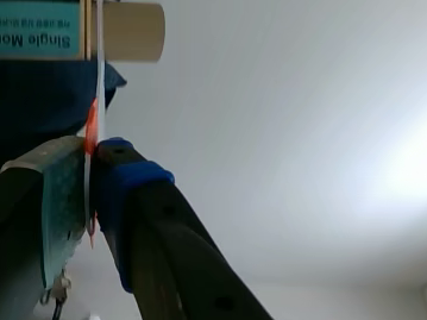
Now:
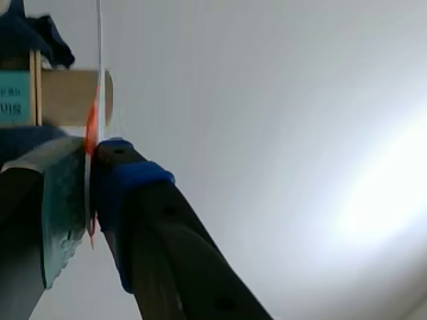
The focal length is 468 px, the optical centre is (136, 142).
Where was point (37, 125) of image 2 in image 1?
[85, 59]
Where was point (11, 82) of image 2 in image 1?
[60, 14]
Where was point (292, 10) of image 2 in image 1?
out of view
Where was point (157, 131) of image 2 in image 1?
[205, 71]
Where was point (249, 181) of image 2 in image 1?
[297, 127]
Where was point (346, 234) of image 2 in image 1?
[396, 187]
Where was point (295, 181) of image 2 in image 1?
[347, 129]
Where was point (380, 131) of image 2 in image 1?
out of view
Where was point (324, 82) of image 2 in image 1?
[389, 24]
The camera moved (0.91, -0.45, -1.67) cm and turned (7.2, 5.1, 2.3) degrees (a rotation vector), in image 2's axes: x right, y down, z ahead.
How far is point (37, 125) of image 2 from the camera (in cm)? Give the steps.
Same point in image 1: (85, 59)
Lens distortion: small
Corrected for the turn = (85, 59) rotated by (-7.2, -5.1, -2.3) degrees = (41, 121)
Disparity in x = 41 − 37 = 4 px, too small to triangulate
Depth by eye ≈ 58.1 cm
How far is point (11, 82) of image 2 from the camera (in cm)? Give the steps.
Same point in image 1: (60, 14)
Lens distortion: small
Corrected for the turn = (60, 14) rotated by (-7.2, -5.1, -2.3) degrees = (15, 78)
Disparity in x = 15 − 11 = 4 px, too small to triangulate
Depth by eye ≈ 57.1 cm
